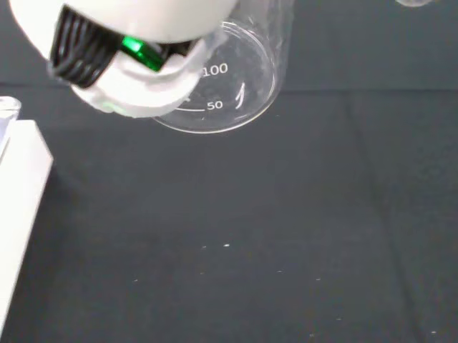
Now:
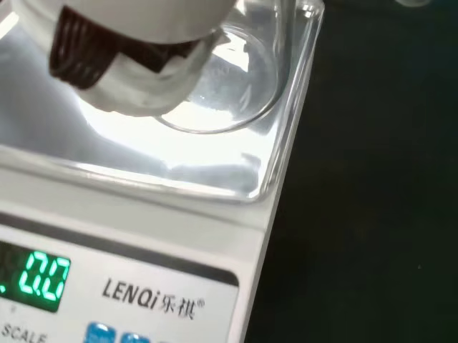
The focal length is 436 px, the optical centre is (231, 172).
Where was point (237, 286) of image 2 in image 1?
out of view
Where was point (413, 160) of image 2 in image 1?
[133, 200]
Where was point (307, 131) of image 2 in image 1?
[49, 198]
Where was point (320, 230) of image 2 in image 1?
[54, 274]
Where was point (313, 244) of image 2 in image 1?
[48, 286]
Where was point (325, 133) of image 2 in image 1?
[64, 196]
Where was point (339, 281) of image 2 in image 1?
[67, 309]
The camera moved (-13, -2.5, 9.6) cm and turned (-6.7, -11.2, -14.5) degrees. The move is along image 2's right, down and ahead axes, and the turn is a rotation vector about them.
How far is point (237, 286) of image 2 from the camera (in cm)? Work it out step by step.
In image 1: out of view, so can't triangulate
Depth by eye ≈ 19.0 cm
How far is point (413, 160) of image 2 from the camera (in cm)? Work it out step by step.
In image 1: (133, 200)
Lens distortion: small
Without the rotation = (133, 200) rotated by (6.7, 11.2, 14.5) degrees = (222, 135)
Parallax in x = 222 - 413 = -191 px
Pixels from centre = 222 - 231 = -9 px
Depth = (focal length * move right - pixels from centre * move ahead) / parallax = (436 * (-13) - (-9) * 9.6) / (-191) = (-5668 - (-86.4)) / (-191) = -5581.6 / (-191) = 29.2 cm
